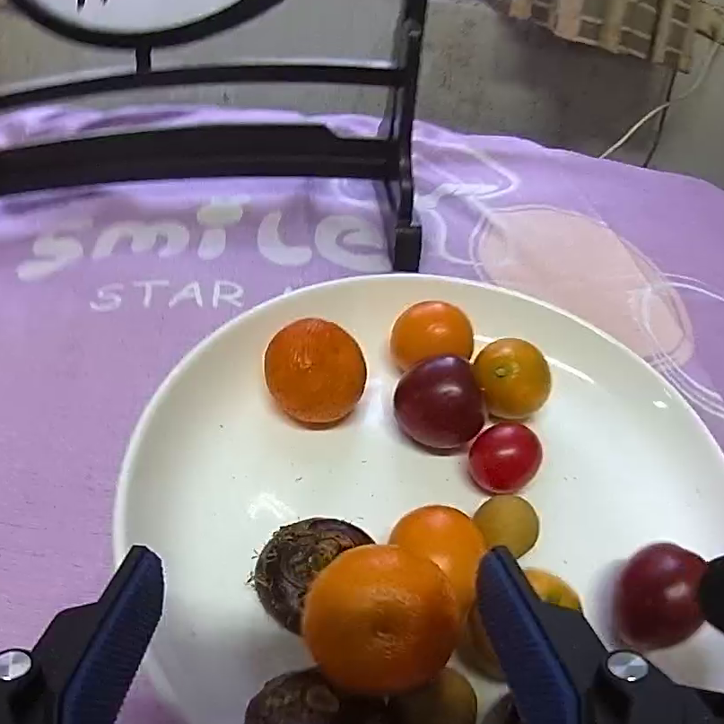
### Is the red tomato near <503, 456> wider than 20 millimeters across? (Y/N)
Y

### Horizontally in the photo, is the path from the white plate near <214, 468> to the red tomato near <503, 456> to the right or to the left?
right

